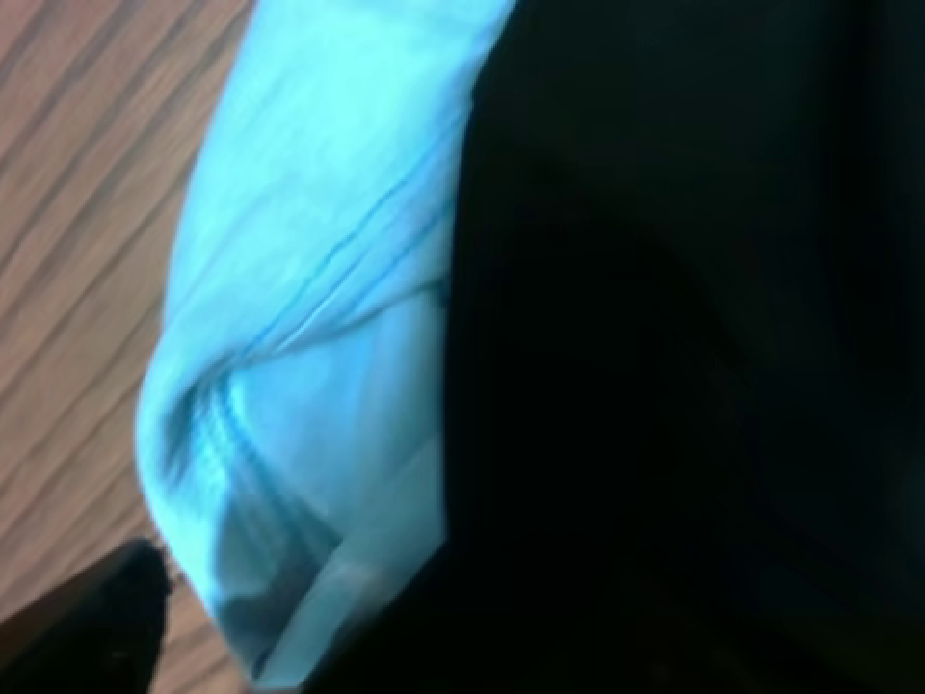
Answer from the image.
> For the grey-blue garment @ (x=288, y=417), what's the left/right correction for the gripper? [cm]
left by 1.7
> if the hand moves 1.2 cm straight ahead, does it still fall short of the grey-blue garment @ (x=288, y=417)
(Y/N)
Y
